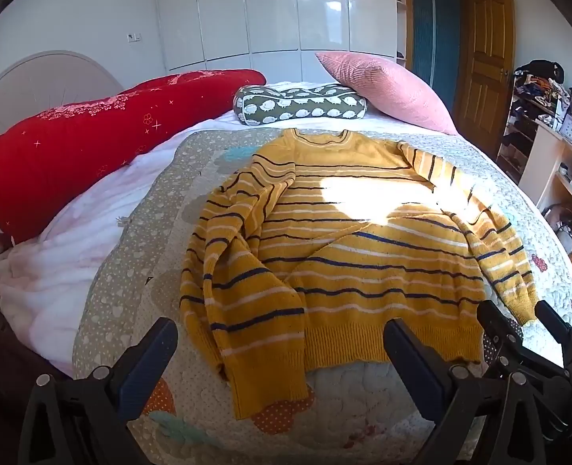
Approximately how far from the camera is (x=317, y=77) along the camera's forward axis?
6.107 ft

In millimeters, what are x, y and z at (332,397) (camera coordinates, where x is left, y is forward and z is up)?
(-41, 174, -142)

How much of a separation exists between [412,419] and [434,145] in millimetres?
650

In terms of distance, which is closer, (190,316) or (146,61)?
(190,316)

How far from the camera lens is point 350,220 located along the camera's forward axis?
0.33 m

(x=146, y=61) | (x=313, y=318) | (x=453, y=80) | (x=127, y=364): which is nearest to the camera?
(x=127, y=364)

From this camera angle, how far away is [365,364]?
189 millimetres

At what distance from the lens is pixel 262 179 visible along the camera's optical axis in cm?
38.8

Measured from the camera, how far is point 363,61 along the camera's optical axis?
0.58 m

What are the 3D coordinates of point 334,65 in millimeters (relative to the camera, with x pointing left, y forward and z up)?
(-168, 683, 574)

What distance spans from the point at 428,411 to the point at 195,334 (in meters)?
0.18

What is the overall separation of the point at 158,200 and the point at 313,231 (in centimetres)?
29.2

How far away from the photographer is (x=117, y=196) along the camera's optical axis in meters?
0.45

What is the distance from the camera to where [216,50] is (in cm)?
170.1

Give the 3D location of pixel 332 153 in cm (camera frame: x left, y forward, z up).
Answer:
(-9.6, 48.2, 16.4)

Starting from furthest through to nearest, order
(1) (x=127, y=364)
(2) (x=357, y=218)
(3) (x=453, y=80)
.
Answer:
(3) (x=453, y=80), (2) (x=357, y=218), (1) (x=127, y=364)

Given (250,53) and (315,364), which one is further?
(250,53)

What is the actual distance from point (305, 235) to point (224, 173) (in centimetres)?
24.7

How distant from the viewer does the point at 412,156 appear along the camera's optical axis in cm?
39.5

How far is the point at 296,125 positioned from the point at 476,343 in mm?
651

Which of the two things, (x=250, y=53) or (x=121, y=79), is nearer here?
(x=121, y=79)

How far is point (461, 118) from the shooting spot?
2.21 meters

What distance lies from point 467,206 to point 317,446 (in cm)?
41.4
